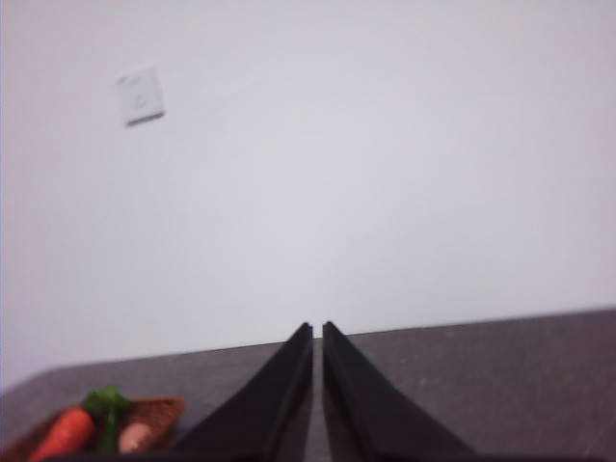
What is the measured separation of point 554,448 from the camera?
1.304 ft

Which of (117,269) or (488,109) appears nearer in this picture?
(488,109)

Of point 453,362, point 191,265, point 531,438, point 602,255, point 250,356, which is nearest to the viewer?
point 531,438

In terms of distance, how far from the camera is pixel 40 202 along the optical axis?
0.93 metres

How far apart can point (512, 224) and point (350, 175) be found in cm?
27.4

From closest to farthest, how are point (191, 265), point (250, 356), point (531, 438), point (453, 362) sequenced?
1. point (531, 438)
2. point (453, 362)
3. point (250, 356)
4. point (191, 265)

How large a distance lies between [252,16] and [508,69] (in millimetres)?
444

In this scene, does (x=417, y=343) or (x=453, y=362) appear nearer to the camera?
(x=453, y=362)

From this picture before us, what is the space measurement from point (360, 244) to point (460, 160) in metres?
0.22

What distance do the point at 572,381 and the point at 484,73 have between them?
0.46m

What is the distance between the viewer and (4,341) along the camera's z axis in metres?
1.00

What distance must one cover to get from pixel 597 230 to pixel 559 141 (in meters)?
0.15

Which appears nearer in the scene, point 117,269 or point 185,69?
point 185,69

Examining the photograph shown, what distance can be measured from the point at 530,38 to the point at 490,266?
14.14 inches

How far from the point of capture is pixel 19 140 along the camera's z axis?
0.92 m

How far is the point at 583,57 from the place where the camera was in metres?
0.64

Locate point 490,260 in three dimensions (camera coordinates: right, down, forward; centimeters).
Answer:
(29.8, 4.9, 70.8)

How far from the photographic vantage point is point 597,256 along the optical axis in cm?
66.3

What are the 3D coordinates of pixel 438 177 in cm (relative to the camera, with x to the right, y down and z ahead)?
(21.5, -8.8, 71.4)

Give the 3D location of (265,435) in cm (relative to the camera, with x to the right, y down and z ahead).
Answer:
(-0.7, 3.2, 6.9)

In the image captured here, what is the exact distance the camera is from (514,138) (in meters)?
0.68

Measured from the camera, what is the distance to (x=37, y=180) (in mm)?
927

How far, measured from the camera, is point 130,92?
0.85 metres
